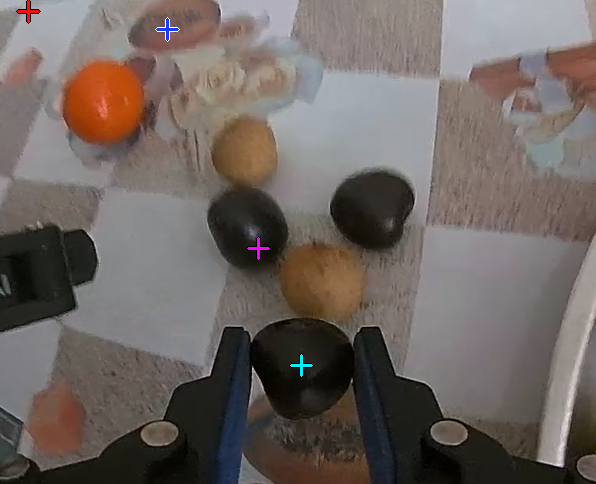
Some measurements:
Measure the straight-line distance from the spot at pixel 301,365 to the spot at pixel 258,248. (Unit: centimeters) 4.8 centimetres
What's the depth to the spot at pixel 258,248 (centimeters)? 15.5 centimetres
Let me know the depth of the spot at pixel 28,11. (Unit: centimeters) 26.4 centimetres
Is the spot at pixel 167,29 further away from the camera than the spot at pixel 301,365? yes
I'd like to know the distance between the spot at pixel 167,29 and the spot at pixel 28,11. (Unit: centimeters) 13.0 centimetres
